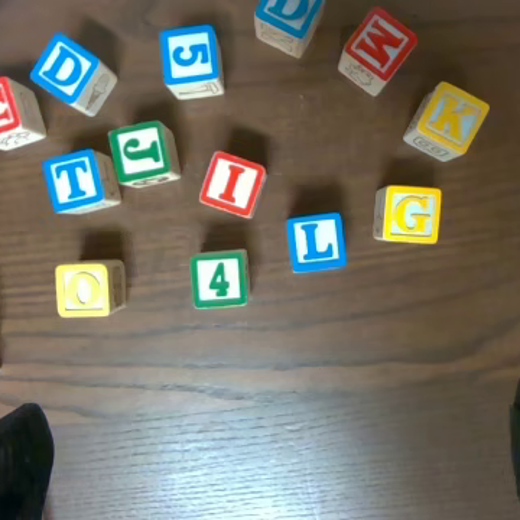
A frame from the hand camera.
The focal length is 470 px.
The estimated width of the yellow block seen at x=412, y=202 is 30 millimeters.
The cube seen at x=451, y=114 measures 34 millimeters across.
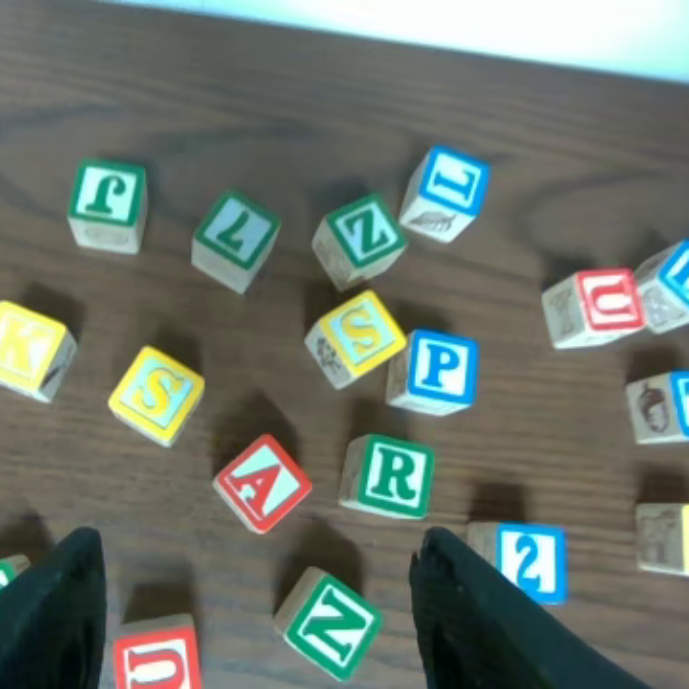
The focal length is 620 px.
The estimated width of the pale block seen at x=448, y=184 is 34 millimeters.
